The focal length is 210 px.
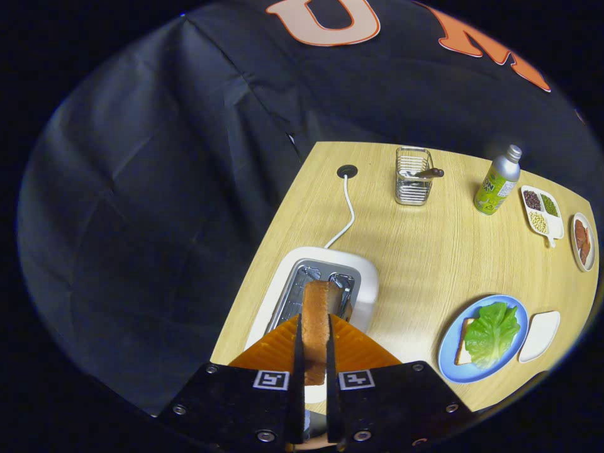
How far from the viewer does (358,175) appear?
0.506 m

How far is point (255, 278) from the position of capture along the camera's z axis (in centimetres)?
44.9

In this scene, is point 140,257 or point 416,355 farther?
point 140,257

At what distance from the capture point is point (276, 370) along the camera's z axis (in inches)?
2.79

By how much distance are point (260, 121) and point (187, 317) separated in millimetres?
935

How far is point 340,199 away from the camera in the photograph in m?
0.487

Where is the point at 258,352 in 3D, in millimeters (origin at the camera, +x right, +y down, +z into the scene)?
(-24, 74, 87)

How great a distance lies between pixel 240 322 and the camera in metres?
0.395

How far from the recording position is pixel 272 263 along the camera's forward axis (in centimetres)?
45.6

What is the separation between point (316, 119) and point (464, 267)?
0.815 m

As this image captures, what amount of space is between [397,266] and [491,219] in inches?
10.39

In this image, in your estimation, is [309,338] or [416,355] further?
[416,355]

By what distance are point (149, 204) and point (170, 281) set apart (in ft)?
1.053

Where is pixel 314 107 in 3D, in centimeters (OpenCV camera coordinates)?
(4.2, -55.5, 70.4)

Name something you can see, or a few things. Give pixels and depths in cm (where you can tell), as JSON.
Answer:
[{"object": "bench", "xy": [442, 251], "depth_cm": 33.2}, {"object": "white toaster", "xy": [370, 277], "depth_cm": 21.1}, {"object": "blue plate", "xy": [448, 362], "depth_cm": 20.3}, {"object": "lettuce leaf", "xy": [491, 333]}]

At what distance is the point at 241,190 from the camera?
85.0 cm

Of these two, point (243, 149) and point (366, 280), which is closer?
point (366, 280)

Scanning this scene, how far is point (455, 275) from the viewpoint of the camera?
298mm
